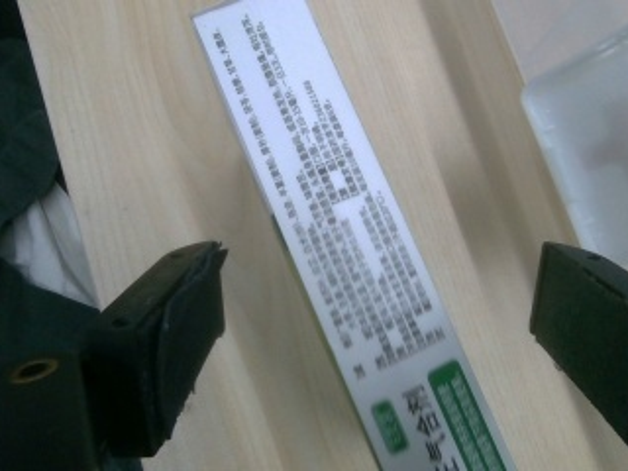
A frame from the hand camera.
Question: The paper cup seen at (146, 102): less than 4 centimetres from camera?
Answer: No paper cup visible.

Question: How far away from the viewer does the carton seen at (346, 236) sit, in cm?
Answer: About 9.3 centimetres.

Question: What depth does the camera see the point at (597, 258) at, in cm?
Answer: About 8.5 centimetres.

